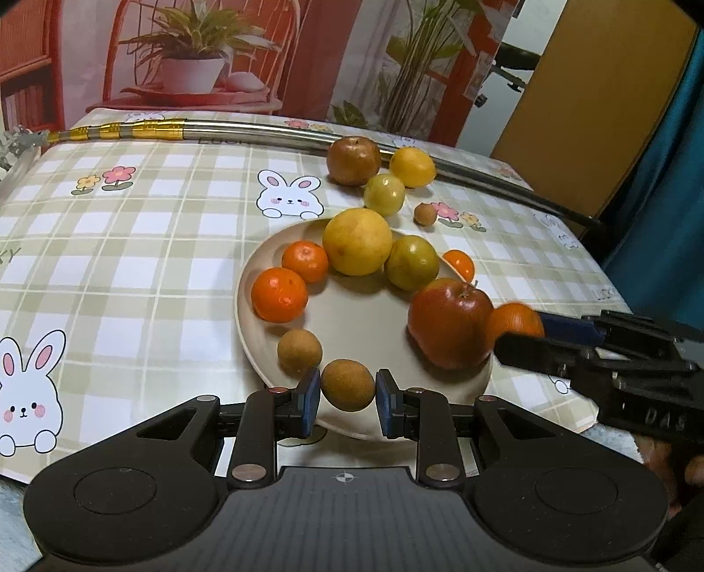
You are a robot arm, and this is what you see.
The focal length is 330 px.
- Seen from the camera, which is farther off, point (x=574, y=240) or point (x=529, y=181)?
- Point (x=529, y=181)
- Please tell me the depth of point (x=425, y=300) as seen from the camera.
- 0.225 metres
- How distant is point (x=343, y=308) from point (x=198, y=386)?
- 0.123 metres
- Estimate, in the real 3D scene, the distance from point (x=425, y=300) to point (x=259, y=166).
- 0.267 metres
